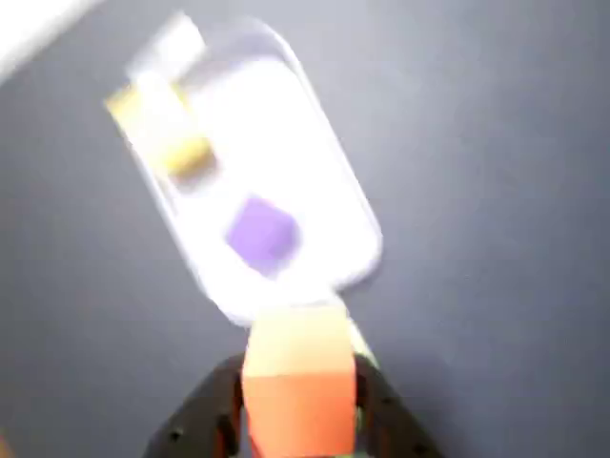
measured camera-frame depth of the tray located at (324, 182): 164 millimeters
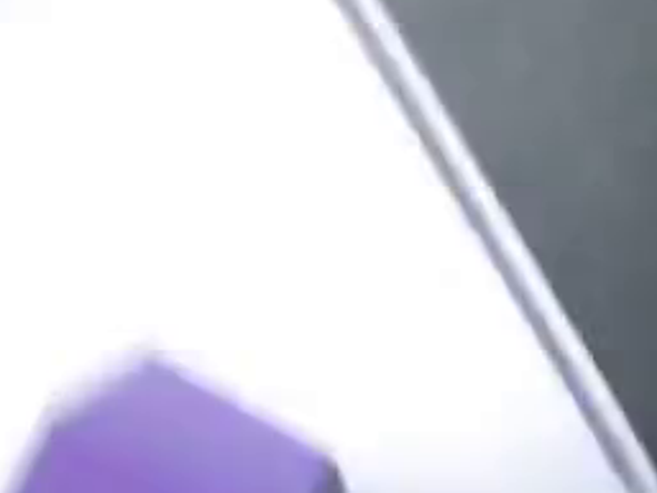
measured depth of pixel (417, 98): 101 millimeters
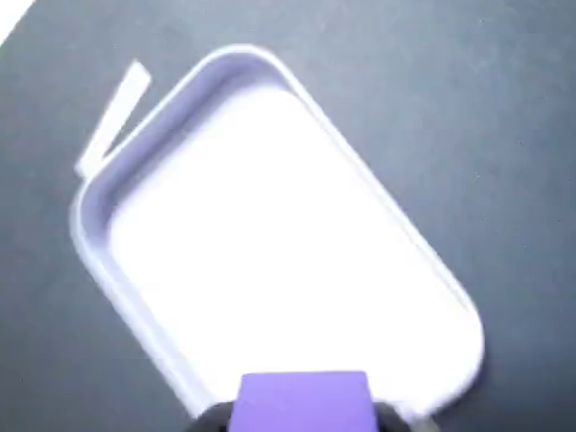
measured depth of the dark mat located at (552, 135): 119 millimeters
